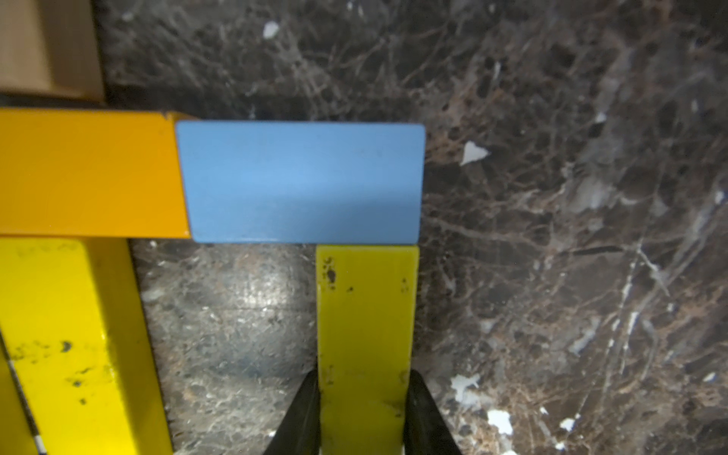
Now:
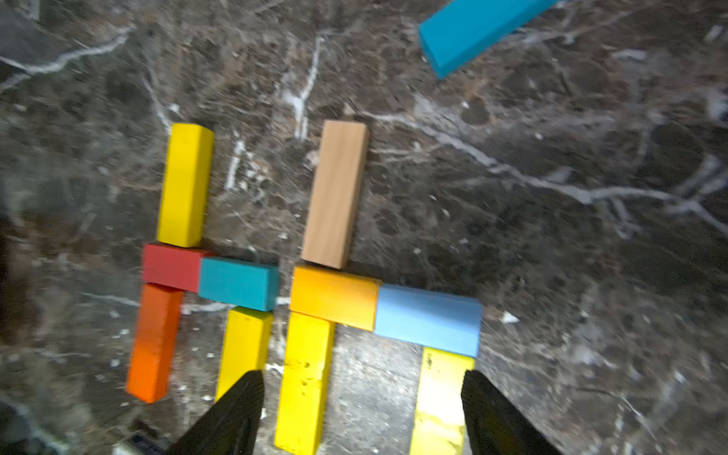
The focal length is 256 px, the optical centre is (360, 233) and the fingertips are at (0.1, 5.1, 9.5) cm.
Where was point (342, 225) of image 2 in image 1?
out of view
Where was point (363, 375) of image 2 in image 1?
[218, 328]
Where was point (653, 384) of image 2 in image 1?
[683, 217]
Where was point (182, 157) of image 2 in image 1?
out of view
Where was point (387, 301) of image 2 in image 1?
[209, 161]
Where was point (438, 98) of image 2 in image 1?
out of view
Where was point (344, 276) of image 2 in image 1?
[71, 112]
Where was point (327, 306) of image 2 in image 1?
[59, 202]
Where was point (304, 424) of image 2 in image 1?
[110, 446]
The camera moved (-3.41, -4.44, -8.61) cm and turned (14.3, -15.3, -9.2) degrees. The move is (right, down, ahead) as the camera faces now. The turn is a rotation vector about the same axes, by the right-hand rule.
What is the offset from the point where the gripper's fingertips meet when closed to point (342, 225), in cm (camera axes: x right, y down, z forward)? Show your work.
Same point in image 1: out of view, so can't triangulate
Depth by eye: about 16.9 cm
Right of the camera = (x - centre x) * depth / focal length = (342 - 360) * 16.9 / 256 = -1.2 cm
Down from the camera = (y - centre y) * depth / focal length = (225 - 233) * 16.9 / 256 = -0.5 cm
From the fingertips = (right, down, depth) - fingertips = (-1.2, -0.5, 16.9) - (0.1, 5.1, 9.5) = (-1.3, -5.6, 7.4) cm
Between the fingers? no
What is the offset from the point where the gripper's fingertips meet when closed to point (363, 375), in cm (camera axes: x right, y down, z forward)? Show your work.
Same point in image 1: (218, 328)
Lens distortion: small
With the camera's turn undone = (218, 328) rotated by (-14.3, 15.3, 9.2) degrees = (269, 373)
Shift in x = 269 - 363 = -94 px
Pixels from centre = 269 - 360 = -91 px
Depth = (focal length * move right - pixels from centre * move ahead) / shift = (256 * (-3.41) - (-91) * (-8.61)) / (-94) = (-872.96 - 783.51) / (-94) = -1656.47 / (-94) = 17.6 cm
Right of the camera: about 0.2 cm
Down from the camera: about 9.1 cm
From the fingertips = (right, down, depth) - fingertips = (0.2, 9.1, 17.6) - (0.1, 5.1, 9.5) = (0.1, 4.0, 8.1) cm
Between the fingers? no
